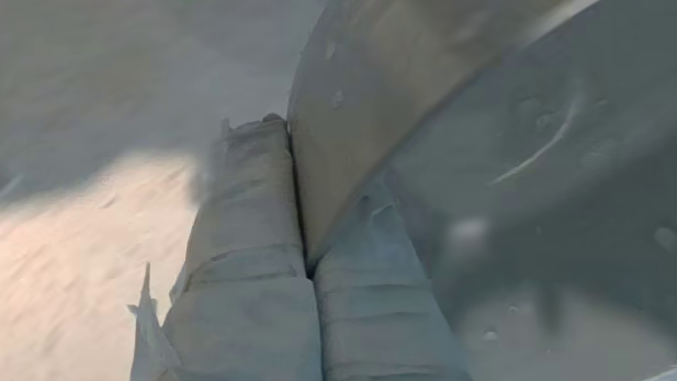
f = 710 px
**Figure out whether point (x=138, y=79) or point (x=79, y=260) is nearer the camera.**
point (x=138, y=79)

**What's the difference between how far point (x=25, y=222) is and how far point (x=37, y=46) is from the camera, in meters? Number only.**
0.034

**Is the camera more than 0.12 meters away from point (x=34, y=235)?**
yes

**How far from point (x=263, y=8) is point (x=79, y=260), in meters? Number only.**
0.105

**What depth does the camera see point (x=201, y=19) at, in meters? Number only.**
0.190

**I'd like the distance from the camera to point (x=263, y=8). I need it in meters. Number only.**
0.195

